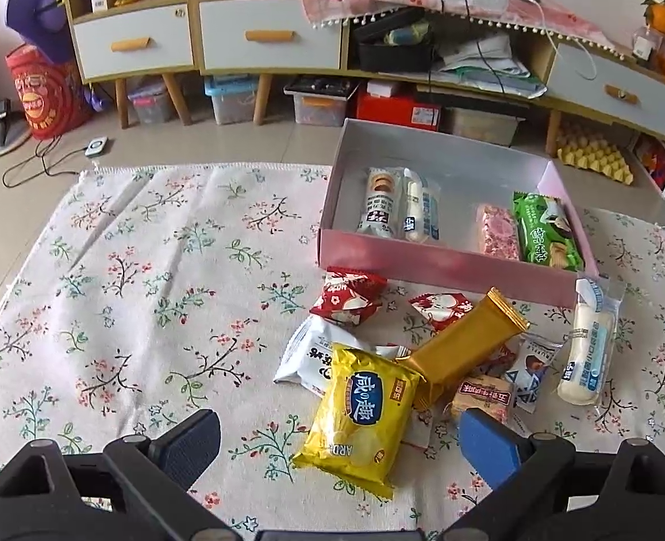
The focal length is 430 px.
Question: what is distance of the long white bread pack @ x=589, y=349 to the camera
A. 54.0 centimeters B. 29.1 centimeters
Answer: B.

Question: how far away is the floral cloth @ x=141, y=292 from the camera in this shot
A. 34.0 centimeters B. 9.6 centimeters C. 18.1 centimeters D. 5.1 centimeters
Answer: A.

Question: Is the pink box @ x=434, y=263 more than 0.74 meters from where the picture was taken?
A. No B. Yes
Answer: A.

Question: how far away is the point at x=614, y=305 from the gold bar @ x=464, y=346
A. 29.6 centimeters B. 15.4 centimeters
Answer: B.

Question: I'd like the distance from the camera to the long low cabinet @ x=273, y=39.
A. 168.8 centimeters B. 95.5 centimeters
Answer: B.

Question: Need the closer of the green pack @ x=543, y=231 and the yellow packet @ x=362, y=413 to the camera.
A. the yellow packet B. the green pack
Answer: A.

